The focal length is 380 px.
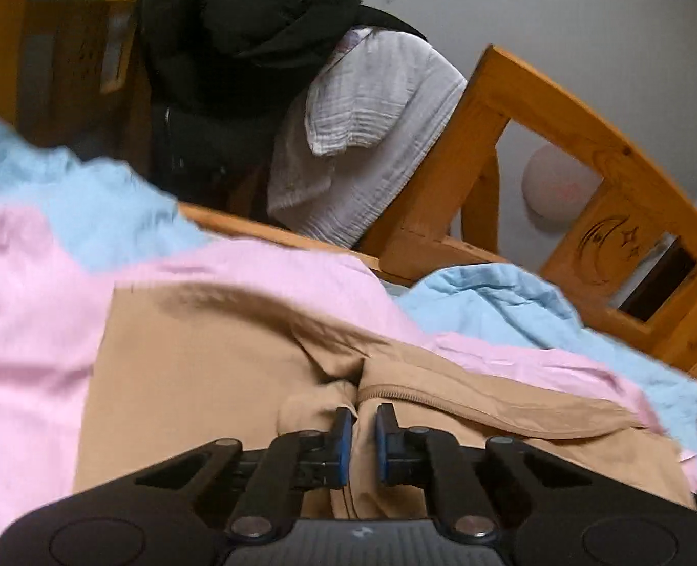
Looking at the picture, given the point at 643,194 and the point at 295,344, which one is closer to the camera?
the point at 295,344

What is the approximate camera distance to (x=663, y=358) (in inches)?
17.60

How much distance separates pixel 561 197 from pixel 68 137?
6.638 ft

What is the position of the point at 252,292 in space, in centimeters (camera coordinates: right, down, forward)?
(-4.8, 0.4, 18.8)

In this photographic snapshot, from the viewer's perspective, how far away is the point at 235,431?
0.512 feet

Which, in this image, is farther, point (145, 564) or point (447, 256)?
point (447, 256)

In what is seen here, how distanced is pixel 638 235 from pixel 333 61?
1.749ft

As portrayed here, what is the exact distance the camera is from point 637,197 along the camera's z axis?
328 millimetres

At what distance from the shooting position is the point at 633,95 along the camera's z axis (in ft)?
4.783

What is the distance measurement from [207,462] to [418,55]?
707mm

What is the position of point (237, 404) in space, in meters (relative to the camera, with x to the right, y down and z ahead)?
(-0.052, 0.055, 0.165)

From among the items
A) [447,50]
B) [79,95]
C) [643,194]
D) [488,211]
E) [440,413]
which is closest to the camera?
[440,413]

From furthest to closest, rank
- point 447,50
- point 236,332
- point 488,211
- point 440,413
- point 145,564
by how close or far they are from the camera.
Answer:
point 447,50, point 488,211, point 236,332, point 440,413, point 145,564

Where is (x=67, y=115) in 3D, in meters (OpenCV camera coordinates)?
(-0.456, -0.286, 0.454)

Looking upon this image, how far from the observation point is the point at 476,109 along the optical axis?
297 millimetres

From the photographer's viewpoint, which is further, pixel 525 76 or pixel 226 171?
pixel 226 171

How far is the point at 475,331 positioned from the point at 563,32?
6.169ft

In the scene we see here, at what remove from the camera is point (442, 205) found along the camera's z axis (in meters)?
0.363

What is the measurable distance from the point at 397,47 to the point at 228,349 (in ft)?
2.046

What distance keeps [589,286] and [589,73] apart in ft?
5.805

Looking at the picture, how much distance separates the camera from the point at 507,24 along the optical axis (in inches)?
54.28

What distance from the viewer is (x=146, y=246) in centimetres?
25.9

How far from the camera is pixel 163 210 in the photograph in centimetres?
29.7
